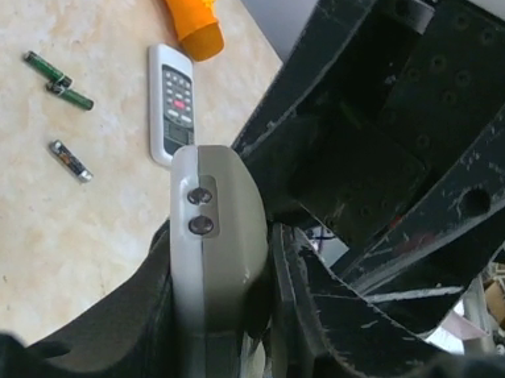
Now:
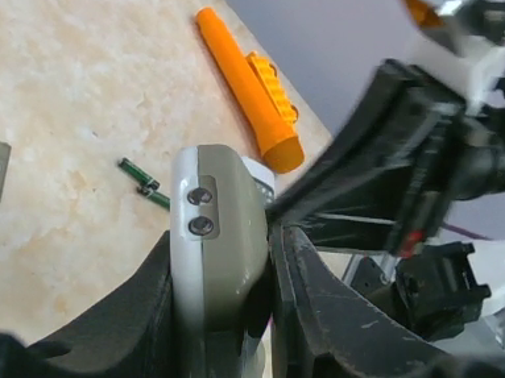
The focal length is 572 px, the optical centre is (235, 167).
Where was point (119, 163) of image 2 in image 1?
[25, 58]
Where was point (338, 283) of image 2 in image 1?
on the gripper
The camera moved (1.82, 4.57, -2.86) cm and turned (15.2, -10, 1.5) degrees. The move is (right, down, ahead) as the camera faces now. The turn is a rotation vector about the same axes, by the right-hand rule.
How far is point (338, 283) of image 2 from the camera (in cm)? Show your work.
In image 1: it moves with the camera, so can't triangulate
Estimated depth: about 11.4 cm
